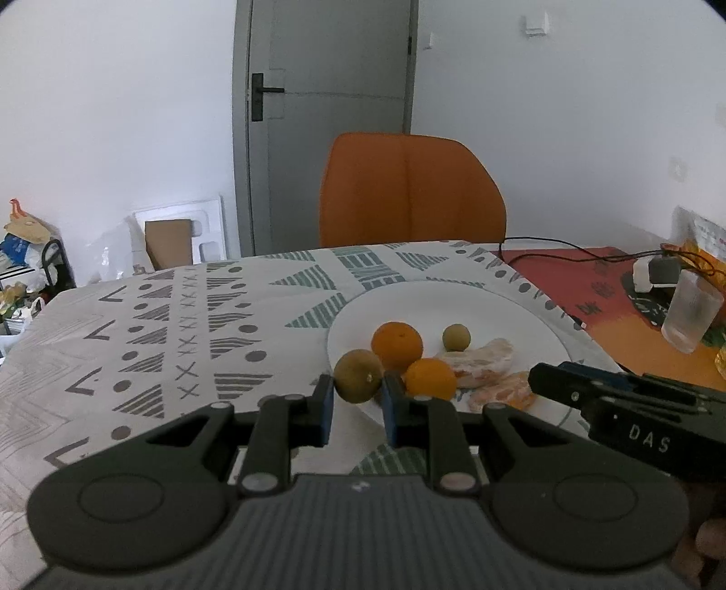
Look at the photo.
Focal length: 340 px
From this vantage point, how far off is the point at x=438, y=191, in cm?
about 77.0 centimetres

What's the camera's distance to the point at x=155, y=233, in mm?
about 1377 millimetres

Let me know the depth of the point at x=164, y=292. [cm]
about 37.0 centimetres

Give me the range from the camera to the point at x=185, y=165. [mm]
about 1321 millimetres

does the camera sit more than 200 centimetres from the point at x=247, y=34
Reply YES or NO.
NO

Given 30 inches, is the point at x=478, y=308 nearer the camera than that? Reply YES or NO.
YES

